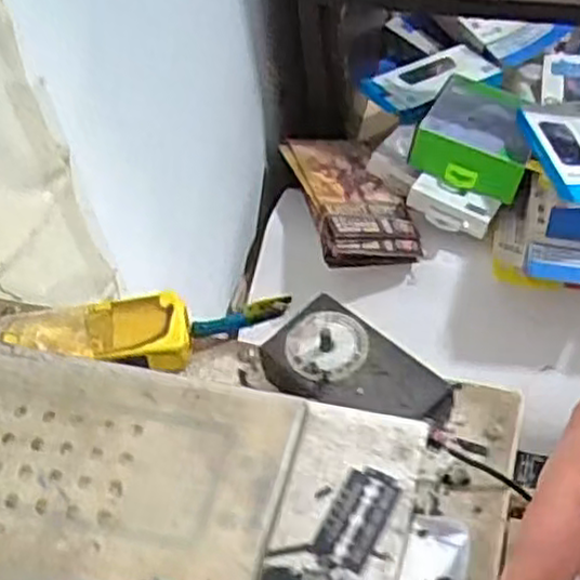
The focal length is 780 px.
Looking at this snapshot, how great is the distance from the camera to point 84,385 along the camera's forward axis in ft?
0.876

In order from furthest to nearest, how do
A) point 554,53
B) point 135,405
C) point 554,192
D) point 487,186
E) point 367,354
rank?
1. point 554,53
2. point 487,186
3. point 554,192
4. point 367,354
5. point 135,405

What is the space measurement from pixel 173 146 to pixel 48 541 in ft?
2.756

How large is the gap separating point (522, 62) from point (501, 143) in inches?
11.61

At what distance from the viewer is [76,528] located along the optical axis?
0.771 feet

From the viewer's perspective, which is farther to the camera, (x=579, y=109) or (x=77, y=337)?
(x=579, y=109)

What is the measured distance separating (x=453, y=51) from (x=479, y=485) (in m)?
0.957

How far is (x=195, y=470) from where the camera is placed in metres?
0.243

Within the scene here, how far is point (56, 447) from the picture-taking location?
25.4cm

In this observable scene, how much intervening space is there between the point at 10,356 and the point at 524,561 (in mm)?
194

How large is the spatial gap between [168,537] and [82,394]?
0.061m

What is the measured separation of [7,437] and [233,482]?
0.252 ft

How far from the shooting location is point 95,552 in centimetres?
22.9

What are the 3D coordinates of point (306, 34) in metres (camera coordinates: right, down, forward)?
(0.027, -0.332, 1.101)

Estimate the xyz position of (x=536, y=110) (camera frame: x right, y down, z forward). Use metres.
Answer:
(0.306, -0.217, 0.981)

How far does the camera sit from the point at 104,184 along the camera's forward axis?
1072mm

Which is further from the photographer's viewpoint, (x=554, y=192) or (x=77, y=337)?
(x=554, y=192)

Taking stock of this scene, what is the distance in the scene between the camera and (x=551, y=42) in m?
1.204

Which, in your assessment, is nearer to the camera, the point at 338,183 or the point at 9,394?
the point at 9,394

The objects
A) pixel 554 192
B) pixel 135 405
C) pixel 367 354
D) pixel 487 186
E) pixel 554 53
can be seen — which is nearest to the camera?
pixel 135 405

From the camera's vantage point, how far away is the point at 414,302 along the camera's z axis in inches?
37.67

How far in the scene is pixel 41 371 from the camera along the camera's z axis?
0.273 meters

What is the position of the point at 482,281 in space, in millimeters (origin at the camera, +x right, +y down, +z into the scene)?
(240, -9, 964)
